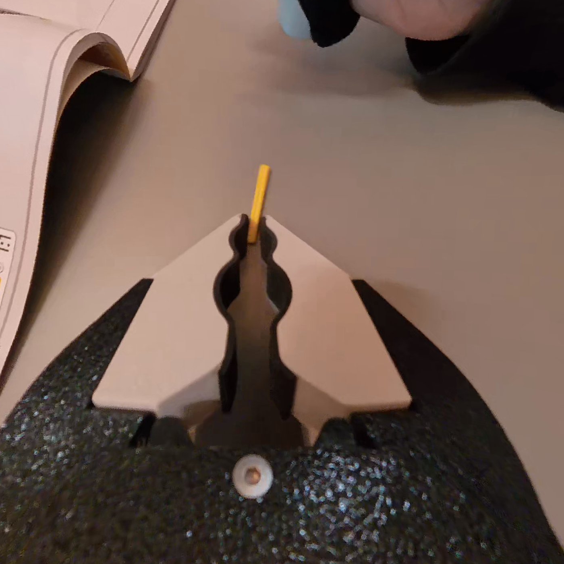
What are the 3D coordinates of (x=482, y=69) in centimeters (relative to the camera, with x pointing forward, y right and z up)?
(16.5, 10.0, 10.8)

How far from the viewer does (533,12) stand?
13.4 centimetres

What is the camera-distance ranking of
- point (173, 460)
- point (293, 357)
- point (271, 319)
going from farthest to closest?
point (271, 319) > point (293, 357) > point (173, 460)

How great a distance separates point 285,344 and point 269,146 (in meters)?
0.12

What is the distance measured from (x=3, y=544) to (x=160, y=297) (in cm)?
5.4

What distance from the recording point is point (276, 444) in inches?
5.42

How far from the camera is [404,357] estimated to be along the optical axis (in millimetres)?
78

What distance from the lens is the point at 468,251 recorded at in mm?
160

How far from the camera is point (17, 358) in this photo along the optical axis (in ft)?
0.43

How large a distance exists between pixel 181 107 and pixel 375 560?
0.18m

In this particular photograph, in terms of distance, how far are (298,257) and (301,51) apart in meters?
0.13

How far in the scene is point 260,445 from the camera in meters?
0.14

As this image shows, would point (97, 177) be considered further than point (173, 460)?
Yes

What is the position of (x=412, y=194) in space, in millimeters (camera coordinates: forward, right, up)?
(162, 63, 44)

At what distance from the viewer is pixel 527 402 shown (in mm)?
152

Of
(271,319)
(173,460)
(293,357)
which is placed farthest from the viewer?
(271,319)

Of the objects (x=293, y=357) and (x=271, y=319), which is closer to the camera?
(x=293, y=357)

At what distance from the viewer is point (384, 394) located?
0.07 metres

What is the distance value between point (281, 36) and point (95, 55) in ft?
0.32

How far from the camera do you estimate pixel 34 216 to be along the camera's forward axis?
121mm

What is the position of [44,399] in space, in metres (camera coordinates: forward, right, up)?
(0.063, -0.047, -0.023)

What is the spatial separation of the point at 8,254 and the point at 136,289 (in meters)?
0.08
